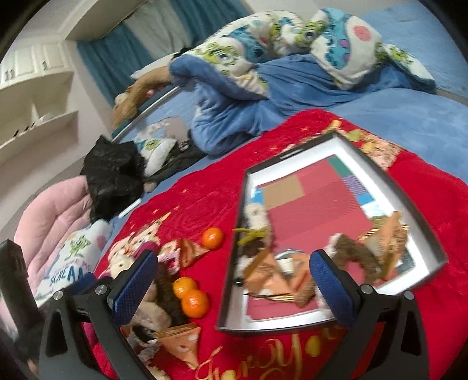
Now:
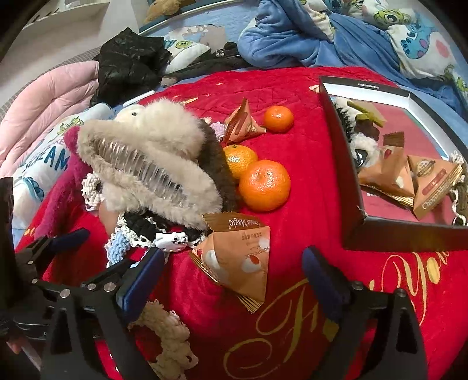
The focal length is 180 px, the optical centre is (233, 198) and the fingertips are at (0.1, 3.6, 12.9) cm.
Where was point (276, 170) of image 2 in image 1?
[195, 297]
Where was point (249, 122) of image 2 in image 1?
[191, 251]
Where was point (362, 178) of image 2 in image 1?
[246, 291]
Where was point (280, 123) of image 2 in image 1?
[213, 243]
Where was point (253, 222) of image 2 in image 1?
[185, 328]
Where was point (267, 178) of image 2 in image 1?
[191, 303]
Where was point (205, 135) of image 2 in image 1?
[156, 285]
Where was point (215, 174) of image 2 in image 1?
[166, 304]
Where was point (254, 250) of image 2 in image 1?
[183, 342]
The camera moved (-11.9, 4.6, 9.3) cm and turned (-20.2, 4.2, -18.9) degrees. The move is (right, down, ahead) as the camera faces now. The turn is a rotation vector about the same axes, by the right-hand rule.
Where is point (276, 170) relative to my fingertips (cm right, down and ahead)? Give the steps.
In image 1: (195, 297)
Lens distortion: too large to triangulate
Estimated depth ~ 12.6 cm
Right of the camera = (x - centre x) * depth / focal length = (276 - 233) * 12.6 / 180 = 3.0 cm
Down from the camera = (y - centre y) * depth / focal length = (170 - 198) * 12.6 / 180 = -2.0 cm
From the fingertips = (right, down, depth) - fingertips = (3.0, -2.0, 12.6) - (0.1, 3.6, 12.9) = (2.9, -5.6, -0.3) cm
Is that point where the fingertips would close? no
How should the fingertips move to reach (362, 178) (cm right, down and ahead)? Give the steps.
In image 1: (246, 291)
Lens distortion: too large to triangulate
Estimated depth ~ 11.2 cm
Right of the camera ~ 9.9 cm
Down from the camera ~ -1.5 cm
From the fingertips = (right, down, depth) - fingertips = (9.9, -1.5, 11.2) - (0.1, 3.6, 12.9) = (9.8, -5.1, -1.7) cm
Is that point where the fingertips would close? no
